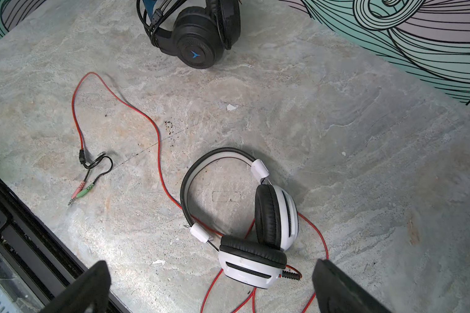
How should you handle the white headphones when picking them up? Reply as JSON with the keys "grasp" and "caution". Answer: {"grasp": "hold the headband gently", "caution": "avoid pulling or snagging the attached cable"}
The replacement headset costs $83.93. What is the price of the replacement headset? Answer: $83.93
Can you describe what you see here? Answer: A white headset with a red cable and a black headset lie on a grey, stone-patterned surface, with a colourful swirling line pattern visible in the top corner.
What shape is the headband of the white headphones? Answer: A curved arch
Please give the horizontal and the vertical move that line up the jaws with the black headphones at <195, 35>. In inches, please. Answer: Left: 0.9 inches / up: 3.8 inches
